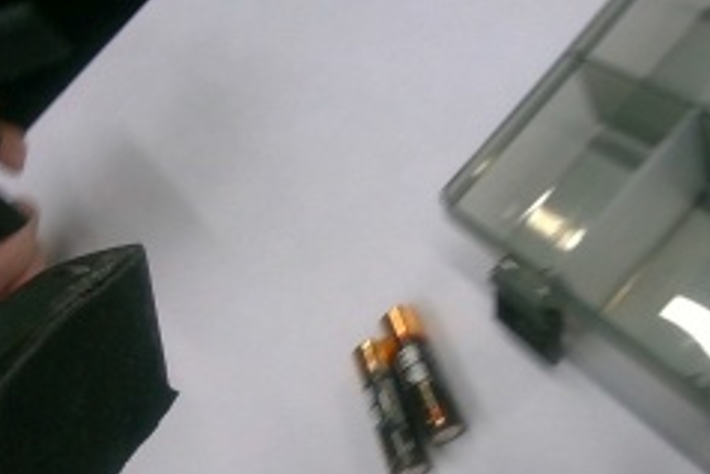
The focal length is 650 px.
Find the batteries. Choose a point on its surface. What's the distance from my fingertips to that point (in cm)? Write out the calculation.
Where the fingertips would meet: pixel (485, 326), depth ≈ 11.2 cm
Batteries: pixel (407, 395), depth ≈ 21.6 cm
Forward = object depth - fingertip depth = 21.6 - 11.2 = 10.4 cm
Right of the fingertips ≈ -1.8 cm
Down from the fingertips ≈ 3.0 cm
Distance = √(forward² + right² + down²) = √(10.4² + (-1.8)² + 3.0²) = 11.0 cm
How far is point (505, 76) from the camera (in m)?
0.270
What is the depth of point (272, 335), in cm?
27.0
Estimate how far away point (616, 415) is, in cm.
19.3
